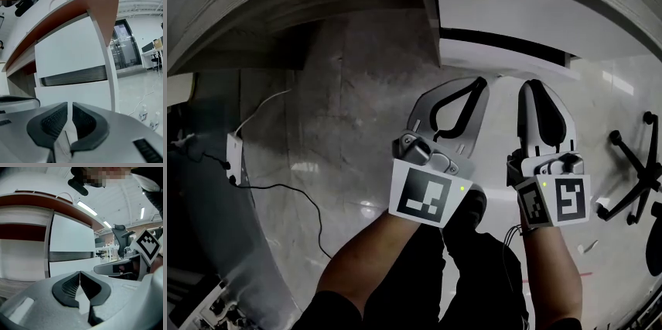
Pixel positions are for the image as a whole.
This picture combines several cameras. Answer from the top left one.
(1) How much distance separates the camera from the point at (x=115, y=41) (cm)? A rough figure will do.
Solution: 256 cm.
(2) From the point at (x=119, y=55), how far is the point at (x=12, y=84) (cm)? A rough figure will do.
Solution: 358 cm.
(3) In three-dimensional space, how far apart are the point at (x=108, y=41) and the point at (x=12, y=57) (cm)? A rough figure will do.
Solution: 62 cm.
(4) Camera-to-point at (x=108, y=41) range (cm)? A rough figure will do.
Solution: 36 cm.
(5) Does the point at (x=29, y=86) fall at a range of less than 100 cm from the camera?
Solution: Yep.
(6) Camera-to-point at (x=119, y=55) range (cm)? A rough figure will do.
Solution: 267 cm.
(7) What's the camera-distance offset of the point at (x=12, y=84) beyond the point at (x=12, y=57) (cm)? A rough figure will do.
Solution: 21 cm.
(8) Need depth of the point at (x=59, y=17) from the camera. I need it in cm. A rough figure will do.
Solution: 11 cm.
